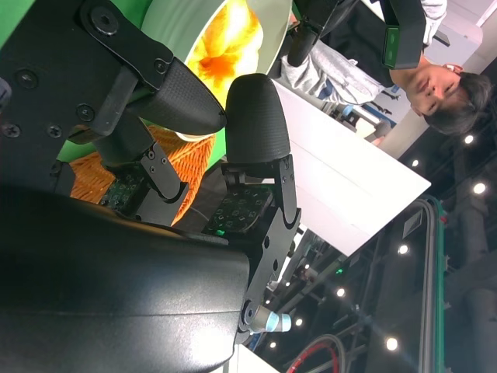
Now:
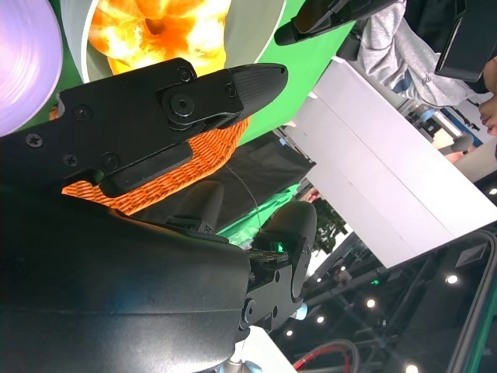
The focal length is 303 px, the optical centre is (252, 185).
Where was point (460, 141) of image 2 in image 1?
[380, 127]
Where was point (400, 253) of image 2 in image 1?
[355, 239]
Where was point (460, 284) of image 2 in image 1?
[410, 251]
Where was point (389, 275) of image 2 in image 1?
[350, 261]
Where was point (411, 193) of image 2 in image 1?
[351, 182]
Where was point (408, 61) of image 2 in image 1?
[327, 71]
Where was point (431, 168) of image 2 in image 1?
[363, 156]
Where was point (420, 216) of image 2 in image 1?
[364, 201]
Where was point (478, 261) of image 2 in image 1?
[420, 227]
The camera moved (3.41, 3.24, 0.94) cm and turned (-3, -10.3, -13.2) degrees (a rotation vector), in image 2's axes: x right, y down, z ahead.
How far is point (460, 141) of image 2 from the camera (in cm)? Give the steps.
In image 1: (380, 127)
Lens distortion: small
Corrected for the turn = (380, 127) rotated by (3, 10.3, 13.2) degrees = (465, 145)
Disparity in x = 465 − 460 = 5 px, too small to triangulate
Depth ≈ 255.0 cm
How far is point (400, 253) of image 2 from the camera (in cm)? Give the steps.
In image 1: (355, 239)
Lens distortion: small
Corrected for the turn = (355, 239) rotated by (3, 10.3, 13.2) degrees = (404, 256)
Disparity in x = 404 − 400 = 4 px, too small to triangulate
Depth ≈ 290.1 cm
